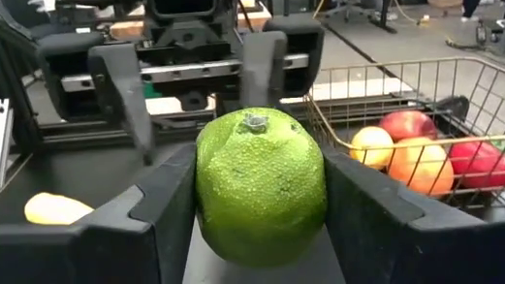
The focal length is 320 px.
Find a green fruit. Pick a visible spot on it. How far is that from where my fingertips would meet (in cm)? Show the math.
Where the fingertips would meet: pixel (263, 160), depth ≈ 10.9 cm
Green fruit: pixel (260, 159), depth ≈ 8.0 cm
Forward = object depth - fingertip depth = 8.0 - 10.9 = -2.9 cm
Right of the fingertips ≈ -0.4 cm
Down from the fingertips ≈ -0.5 cm
Total distance = √(forward² + right² + down²) = √((-2.9)² + (-0.4)² + (-0.5)²) = 3.0 cm
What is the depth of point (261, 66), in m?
0.187
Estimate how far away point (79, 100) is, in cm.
22.1
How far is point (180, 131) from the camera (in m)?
0.555
